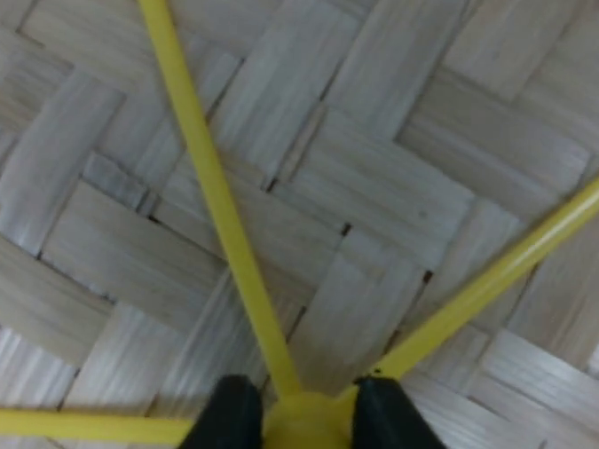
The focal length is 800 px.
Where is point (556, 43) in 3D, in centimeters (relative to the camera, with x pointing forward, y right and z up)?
(13.4, 4.2, 3.0)

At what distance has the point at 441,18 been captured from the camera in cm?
13.5

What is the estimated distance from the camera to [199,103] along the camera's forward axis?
136 millimetres

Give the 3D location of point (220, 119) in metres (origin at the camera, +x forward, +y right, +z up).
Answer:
(0.136, -0.013, 0.018)

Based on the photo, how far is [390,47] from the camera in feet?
0.45

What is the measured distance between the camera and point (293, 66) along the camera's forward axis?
137mm

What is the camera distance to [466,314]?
0.13 m

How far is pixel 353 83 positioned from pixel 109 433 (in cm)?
7.2

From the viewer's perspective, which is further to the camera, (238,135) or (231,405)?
(238,135)

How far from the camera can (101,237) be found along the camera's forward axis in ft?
0.44

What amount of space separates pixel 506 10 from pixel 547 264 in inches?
1.68

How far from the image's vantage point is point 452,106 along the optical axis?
13.3cm

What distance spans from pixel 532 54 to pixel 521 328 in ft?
0.15

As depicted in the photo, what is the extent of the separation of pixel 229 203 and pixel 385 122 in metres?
0.03

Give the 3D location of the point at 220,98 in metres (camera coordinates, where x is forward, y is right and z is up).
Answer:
(0.137, -0.013, 0.021)

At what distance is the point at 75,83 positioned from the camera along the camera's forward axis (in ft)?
0.46

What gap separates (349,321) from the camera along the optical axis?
0.433ft

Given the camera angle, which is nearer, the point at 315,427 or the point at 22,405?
the point at 315,427

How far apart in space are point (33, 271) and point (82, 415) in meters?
0.03
